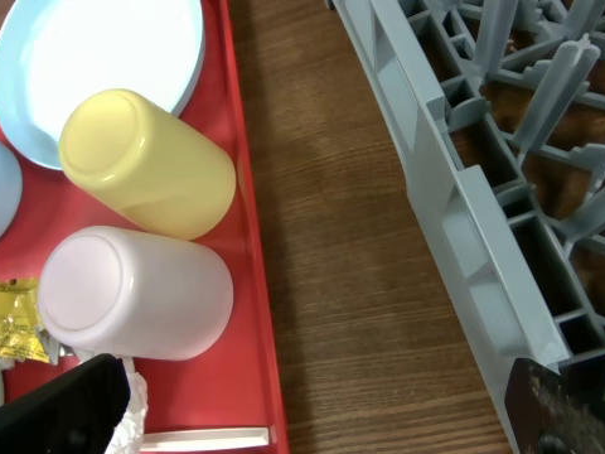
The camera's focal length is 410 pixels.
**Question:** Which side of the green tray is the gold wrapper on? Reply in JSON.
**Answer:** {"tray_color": "red", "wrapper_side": "left"}

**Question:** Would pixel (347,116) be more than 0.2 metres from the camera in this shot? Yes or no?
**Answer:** yes

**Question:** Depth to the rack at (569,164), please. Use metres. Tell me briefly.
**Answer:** The camera is 0.212 metres from the rack at (569,164).

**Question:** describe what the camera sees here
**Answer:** A red tray holding pastel cups, a light blue plate or bowl and some wrappers sits on a dark wood surface next to a grey plastic rack, with dark gripper tips at the bottom corners.

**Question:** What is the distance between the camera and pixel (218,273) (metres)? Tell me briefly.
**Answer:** Pixel (218,273) sits about 0.245 metres away.

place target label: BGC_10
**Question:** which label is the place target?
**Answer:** The place target label is BGC_10.

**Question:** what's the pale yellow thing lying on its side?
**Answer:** It's a pale yellow plastic cup.

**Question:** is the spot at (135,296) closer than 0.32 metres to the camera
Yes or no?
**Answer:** yes

